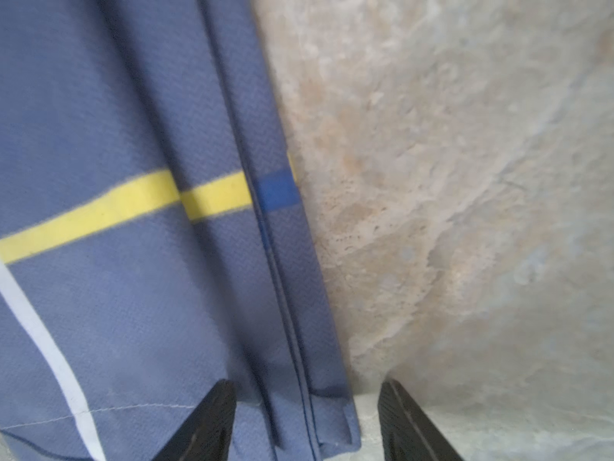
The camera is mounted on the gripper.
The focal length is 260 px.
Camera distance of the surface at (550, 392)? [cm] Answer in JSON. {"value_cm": 8.2}
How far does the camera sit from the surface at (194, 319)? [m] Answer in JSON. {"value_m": 0.089}
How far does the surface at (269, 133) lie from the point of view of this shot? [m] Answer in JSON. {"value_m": 0.073}
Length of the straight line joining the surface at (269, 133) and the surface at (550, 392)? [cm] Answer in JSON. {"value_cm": 11.7}
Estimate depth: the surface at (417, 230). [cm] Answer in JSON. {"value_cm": 7.8}
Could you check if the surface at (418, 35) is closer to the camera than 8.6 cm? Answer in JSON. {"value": true}
